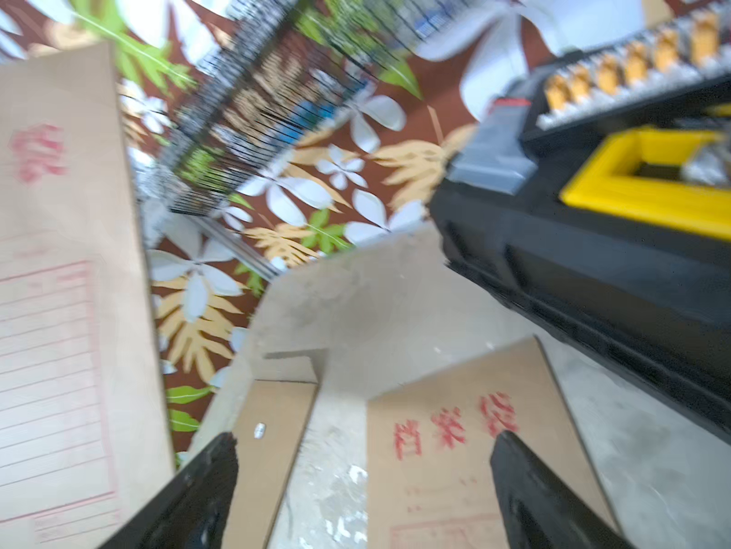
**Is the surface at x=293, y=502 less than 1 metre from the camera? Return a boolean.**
True

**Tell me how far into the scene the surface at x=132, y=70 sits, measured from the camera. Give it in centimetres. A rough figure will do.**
54 centimetres.

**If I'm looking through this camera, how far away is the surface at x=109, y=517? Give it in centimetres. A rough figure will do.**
16 centimetres.

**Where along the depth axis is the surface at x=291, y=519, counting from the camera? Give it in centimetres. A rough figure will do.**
42 centimetres.

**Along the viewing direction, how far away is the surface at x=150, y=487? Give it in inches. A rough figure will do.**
6 inches.

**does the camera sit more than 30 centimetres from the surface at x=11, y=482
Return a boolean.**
False

